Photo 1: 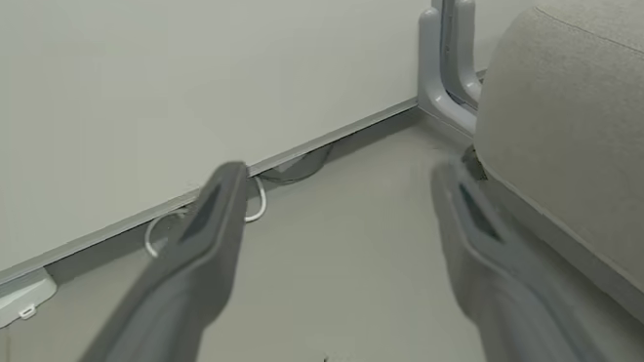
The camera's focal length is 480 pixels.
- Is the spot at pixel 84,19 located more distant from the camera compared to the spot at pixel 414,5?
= No
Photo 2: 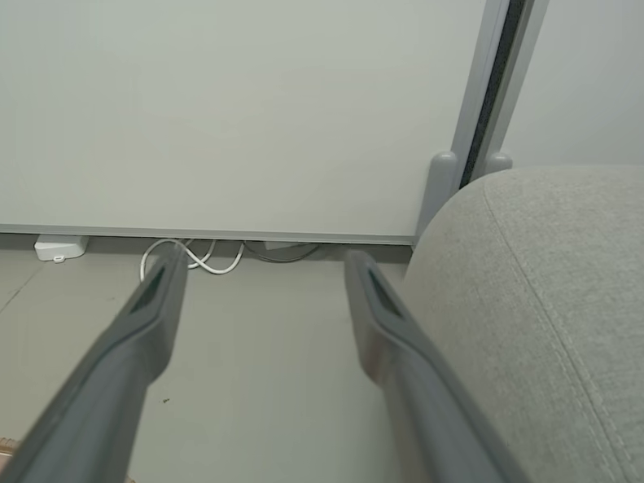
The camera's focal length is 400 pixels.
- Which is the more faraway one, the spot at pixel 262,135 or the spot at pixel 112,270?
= spot at pixel 112,270
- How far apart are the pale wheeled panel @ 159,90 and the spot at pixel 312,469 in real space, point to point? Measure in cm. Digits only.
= 55.9
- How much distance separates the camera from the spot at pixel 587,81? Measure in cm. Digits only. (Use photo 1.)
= 43.9
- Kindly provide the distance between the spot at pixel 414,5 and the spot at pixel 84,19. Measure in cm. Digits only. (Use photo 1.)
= 47.2
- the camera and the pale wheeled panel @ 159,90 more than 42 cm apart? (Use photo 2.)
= Yes
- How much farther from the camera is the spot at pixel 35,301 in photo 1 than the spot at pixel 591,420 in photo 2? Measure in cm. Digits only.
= 51.0
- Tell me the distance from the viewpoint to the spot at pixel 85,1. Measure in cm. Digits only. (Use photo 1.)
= 51.8
